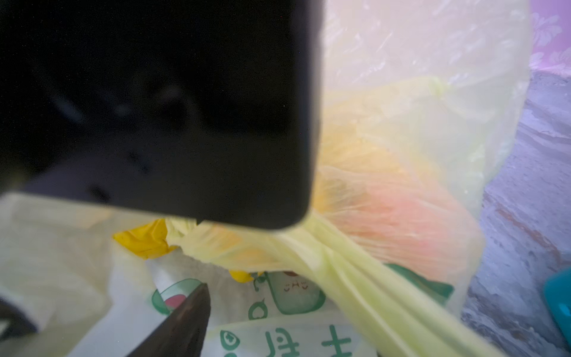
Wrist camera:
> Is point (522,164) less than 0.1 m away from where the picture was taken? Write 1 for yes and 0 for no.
0
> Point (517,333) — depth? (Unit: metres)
0.146 m
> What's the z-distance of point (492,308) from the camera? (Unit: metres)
0.153 m
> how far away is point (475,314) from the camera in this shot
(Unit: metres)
0.152 m
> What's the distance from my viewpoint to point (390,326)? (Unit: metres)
0.070 m
